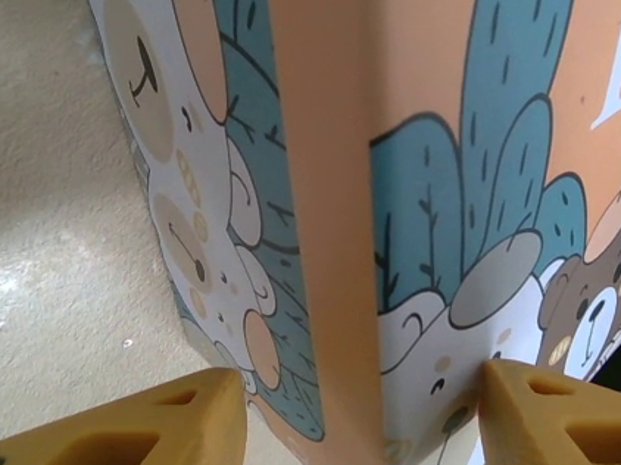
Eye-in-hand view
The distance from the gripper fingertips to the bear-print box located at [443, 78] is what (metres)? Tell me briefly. The distance from the fingertips to the bear-print box located at [443, 78] is 0.06 metres.
